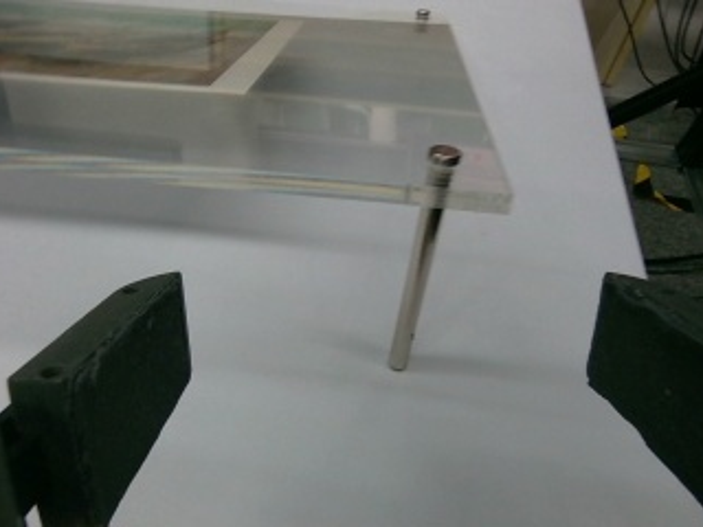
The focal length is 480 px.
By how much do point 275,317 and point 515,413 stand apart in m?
0.082

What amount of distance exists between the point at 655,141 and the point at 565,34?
1.248 meters

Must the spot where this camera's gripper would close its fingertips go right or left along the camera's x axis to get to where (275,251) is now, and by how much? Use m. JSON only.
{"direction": "left", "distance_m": 0.037}

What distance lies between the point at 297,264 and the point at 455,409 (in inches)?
2.97

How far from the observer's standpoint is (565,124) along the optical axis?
9.50 inches

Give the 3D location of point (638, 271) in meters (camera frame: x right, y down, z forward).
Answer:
(0.109, 0.003, 0.181)

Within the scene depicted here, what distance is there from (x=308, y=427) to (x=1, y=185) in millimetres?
169

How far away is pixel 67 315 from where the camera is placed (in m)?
0.160

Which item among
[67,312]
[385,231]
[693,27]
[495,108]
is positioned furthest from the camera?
[693,27]

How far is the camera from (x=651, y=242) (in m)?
1.083

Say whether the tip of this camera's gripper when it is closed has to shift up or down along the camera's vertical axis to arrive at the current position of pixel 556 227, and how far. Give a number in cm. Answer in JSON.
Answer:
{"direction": "up", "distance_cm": 2.3}

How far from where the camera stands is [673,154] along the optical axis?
1283 millimetres

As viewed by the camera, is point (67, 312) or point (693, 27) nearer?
point (67, 312)

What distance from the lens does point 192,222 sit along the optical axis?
189mm

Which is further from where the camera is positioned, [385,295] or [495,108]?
[495,108]

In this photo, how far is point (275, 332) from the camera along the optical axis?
15.9cm

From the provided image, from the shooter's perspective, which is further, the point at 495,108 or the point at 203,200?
the point at 495,108

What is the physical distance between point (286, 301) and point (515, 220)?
9.9 cm

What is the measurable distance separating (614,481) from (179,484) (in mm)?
120

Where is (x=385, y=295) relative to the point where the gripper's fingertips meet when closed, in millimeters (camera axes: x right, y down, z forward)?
(4, 3, 58)

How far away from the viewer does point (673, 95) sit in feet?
3.771

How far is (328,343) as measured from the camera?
0.515ft

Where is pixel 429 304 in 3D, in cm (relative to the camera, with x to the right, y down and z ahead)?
(2.7, 1.4, 16.8)

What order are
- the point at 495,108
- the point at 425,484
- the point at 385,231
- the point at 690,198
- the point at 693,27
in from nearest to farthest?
the point at 425,484, the point at 385,231, the point at 495,108, the point at 690,198, the point at 693,27

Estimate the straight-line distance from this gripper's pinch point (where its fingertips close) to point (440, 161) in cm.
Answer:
3.4

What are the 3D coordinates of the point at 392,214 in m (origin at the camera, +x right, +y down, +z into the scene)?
(0.017, -0.020, 0.196)

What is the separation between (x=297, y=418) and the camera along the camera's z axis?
0.141m
